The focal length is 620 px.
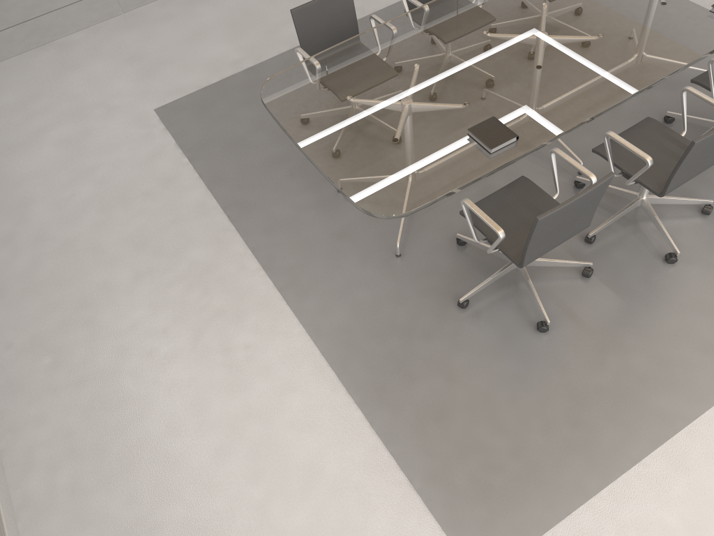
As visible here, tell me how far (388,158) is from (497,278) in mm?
862

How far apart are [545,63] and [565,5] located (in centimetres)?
57

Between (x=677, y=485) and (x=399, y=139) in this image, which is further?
(x=399, y=139)

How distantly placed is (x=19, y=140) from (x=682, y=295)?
4.49 meters

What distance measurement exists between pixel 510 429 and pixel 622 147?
61.9 inches

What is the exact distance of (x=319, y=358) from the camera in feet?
10.3

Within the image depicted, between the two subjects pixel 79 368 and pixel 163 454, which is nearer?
pixel 163 454

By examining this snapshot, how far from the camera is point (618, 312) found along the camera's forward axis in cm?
309

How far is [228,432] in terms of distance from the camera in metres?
2.94

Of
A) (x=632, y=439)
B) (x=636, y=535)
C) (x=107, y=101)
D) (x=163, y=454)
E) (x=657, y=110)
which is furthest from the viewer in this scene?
(x=107, y=101)

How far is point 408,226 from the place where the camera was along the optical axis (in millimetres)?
3601

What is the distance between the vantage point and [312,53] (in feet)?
12.8

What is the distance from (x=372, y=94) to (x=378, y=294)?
3.45 ft

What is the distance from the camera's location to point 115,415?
3056 millimetres

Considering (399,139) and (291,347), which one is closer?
(399,139)

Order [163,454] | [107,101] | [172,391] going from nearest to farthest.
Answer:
[163,454] < [172,391] < [107,101]

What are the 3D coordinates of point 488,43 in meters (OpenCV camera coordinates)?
(0.72, -1.23, 3.40)

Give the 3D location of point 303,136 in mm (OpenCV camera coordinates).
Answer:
(-266, -656, 3084)

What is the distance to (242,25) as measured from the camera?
5189 mm

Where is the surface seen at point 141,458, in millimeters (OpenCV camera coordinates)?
(-1010, 892, 2903)

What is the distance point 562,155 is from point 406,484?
1.66 meters

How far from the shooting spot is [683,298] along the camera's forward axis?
3.10 m

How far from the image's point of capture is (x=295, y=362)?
313 cm
